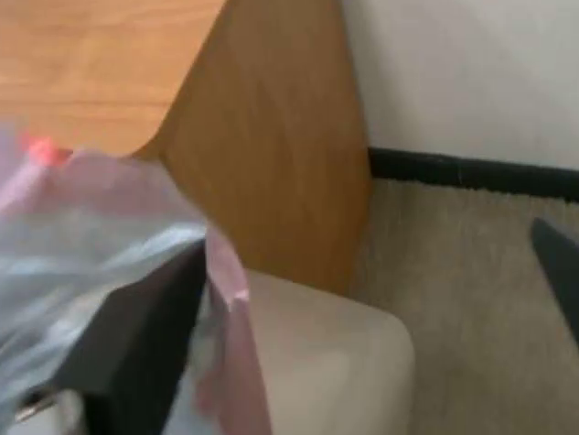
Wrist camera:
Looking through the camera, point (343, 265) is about 716 mm away.
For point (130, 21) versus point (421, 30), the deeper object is point (421, 30).
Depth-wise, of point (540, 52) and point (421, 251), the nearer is point (540, 52).
